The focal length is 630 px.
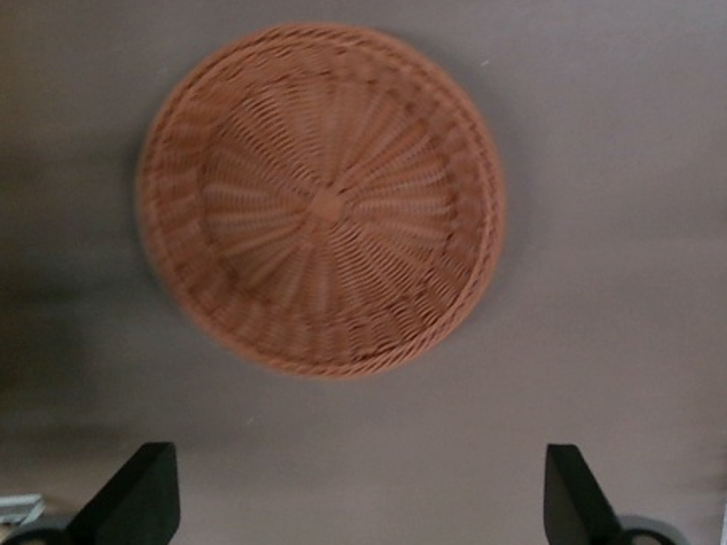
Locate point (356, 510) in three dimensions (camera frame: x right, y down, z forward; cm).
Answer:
(-0.7, 25.4, 67.6)

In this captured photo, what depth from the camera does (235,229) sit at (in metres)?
0.558

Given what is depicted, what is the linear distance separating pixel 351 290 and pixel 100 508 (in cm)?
44.8

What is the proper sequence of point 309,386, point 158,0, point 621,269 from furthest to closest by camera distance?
point 309,386 → point 621,269 → point 158,0

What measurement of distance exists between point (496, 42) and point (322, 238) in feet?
0.726

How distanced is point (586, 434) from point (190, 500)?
421mm

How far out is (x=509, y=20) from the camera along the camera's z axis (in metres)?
0.490

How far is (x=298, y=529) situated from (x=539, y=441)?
0.910 feet

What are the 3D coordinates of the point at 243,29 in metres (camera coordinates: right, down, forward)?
(-0.096, -0.197, 0.507)

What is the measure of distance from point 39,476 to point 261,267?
347 millimetres

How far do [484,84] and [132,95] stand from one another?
29.5cm

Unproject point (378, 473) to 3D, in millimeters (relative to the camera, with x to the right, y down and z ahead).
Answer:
(17, 209, 656)

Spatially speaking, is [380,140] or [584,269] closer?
[380,140]

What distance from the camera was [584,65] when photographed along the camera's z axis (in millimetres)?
498

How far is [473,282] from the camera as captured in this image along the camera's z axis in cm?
51.3

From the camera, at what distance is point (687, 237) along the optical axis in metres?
0.544

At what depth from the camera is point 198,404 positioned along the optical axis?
25.13 inches

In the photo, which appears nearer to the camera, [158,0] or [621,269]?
[158,0]

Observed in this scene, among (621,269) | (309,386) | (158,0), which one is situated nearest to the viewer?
(158,0)

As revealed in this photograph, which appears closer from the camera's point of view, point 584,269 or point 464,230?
point 464,230

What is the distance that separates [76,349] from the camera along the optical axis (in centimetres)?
62.4

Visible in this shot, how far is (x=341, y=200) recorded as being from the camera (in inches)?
21.30

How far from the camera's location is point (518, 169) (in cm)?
53.2
